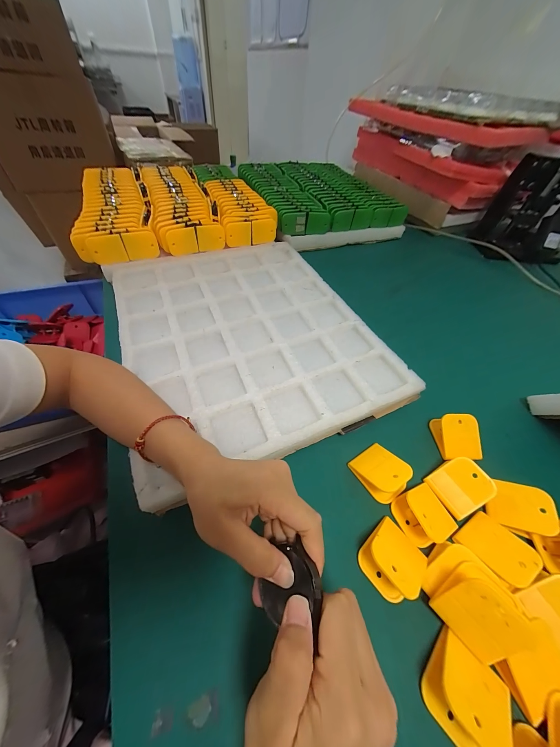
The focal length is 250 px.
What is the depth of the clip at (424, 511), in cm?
24.8
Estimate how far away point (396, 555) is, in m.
0.212
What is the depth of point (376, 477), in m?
0.262
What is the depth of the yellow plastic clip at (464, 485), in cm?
26.8
